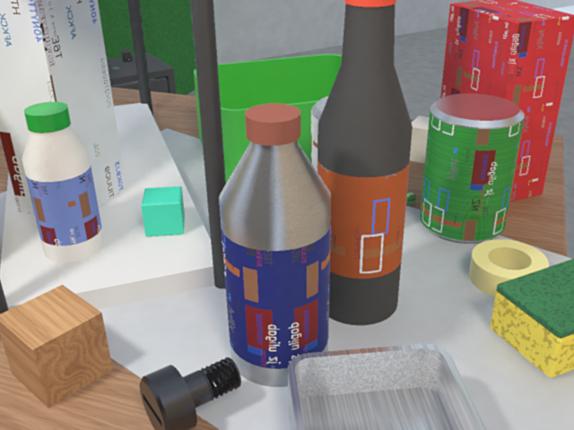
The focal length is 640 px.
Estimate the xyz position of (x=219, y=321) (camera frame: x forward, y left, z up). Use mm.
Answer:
(458, 48, -76)

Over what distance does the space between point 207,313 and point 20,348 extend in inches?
5.19

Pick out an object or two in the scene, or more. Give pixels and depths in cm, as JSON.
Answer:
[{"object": "bottle", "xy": [275, 249], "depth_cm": 35.1}, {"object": "bolt", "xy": [185, 393], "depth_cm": 35.1}, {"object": "sponge", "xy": [572, 313], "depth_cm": 39.8}]

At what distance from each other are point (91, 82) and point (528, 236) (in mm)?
393

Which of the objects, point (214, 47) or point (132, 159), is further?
point (132, 159)

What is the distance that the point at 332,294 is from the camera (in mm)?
448

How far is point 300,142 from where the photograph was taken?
2.108 feet

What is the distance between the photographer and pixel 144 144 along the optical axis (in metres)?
0.701

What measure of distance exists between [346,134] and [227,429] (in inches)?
7.34

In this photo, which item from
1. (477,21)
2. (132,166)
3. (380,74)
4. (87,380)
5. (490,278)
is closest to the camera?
(380,74)

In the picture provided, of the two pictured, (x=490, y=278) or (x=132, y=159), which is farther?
(x=132, y=159)

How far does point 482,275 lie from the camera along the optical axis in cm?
47.9

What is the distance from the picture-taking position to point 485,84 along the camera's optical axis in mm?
571

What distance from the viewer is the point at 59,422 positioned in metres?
0.379

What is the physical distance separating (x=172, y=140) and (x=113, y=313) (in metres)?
0.330

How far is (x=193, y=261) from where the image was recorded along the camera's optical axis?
0.495 m

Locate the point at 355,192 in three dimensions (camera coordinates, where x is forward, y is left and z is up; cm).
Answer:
(40.2, -4.3, 1.4)

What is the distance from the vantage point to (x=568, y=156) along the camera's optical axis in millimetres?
2519
